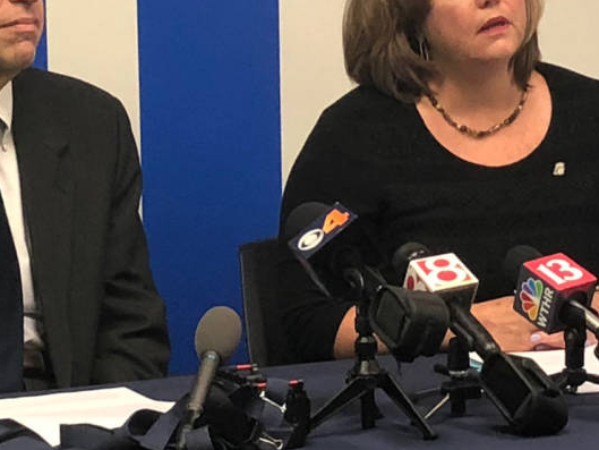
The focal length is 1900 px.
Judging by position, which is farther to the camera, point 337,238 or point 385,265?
point 385,265

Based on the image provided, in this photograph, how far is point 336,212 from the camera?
2013mm

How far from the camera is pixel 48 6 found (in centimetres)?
326

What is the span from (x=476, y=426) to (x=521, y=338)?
61 cm

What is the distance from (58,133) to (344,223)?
3.12 feet

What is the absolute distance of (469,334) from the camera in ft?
6.58

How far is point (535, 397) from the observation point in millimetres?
1981

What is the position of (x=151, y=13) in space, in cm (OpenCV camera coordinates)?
(-26, -37, 334)

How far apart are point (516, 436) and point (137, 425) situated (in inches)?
15.9

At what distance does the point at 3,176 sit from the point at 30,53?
0.18 m

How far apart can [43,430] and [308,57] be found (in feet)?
5.03

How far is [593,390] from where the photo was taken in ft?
7.40

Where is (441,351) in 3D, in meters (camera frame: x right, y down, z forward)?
(0.18, 0.16, 2.39)

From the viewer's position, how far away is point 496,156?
2963 mm

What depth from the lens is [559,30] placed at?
3.71 m

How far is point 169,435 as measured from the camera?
1.94 m

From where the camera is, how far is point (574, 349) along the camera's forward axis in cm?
213

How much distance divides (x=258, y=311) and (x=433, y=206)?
31 centimetres

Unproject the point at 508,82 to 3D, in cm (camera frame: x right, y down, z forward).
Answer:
(34, -23, 306)

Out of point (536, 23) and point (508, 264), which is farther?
point (536, 23)
